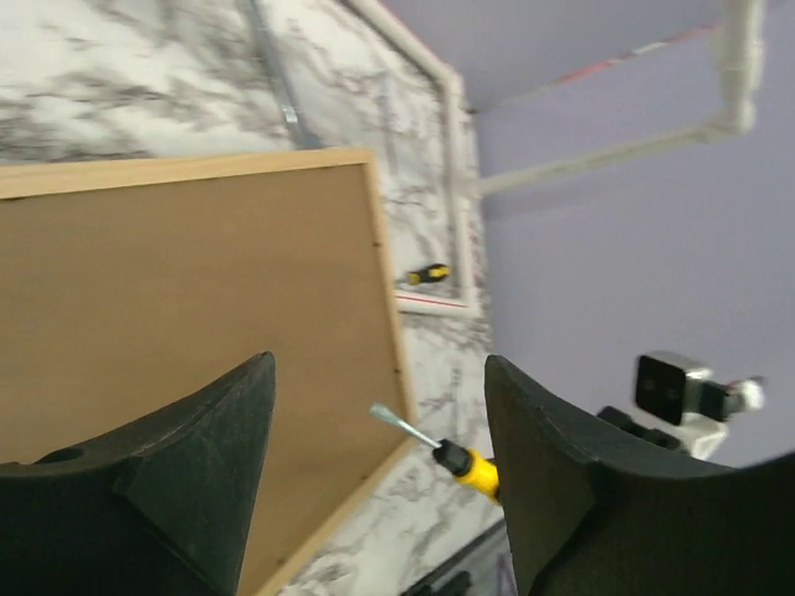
Quick one: fingertip distance to the screwdriver seen at x=470, y=468?

roughly 0.127 m

